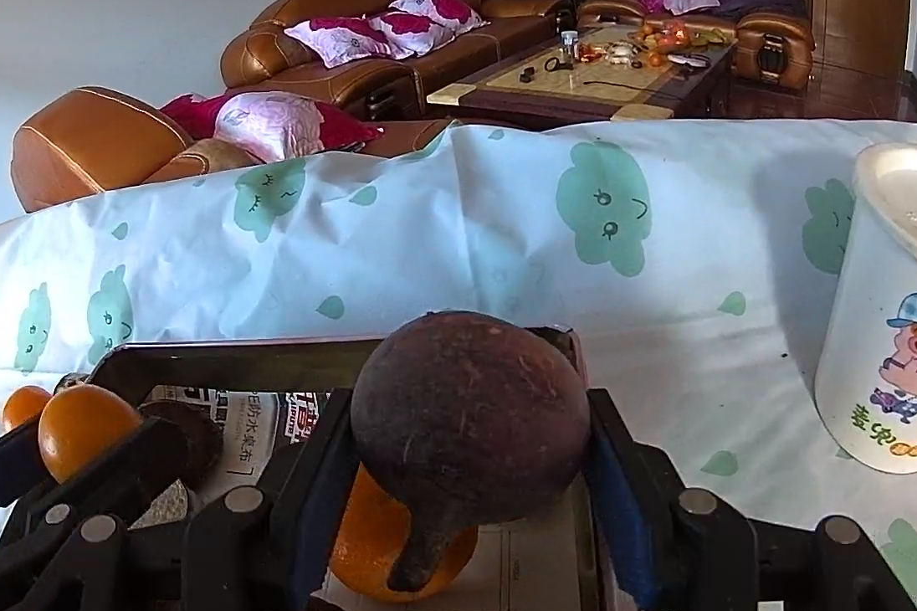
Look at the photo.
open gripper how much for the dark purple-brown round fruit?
0.04 m
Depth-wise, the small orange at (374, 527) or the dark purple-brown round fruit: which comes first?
The dark purple-brown round fruit
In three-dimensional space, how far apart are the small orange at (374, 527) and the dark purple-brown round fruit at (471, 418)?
0.06 m
